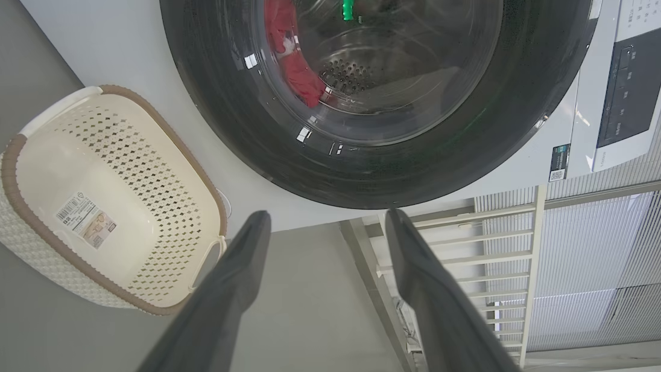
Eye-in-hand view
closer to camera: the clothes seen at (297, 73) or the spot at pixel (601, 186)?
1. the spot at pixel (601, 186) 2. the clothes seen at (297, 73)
2. the clothes seen at (297, 73)

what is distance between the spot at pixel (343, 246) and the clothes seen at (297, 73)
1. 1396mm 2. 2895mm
1. 1396mm

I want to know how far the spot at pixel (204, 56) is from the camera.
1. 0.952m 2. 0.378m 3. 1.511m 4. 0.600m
2. 0.378m

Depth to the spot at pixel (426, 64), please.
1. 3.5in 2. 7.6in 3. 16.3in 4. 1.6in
3. 16.3in

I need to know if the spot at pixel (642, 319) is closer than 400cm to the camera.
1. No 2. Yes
2. Yes

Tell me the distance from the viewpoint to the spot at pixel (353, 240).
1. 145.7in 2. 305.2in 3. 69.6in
3. 69.6in

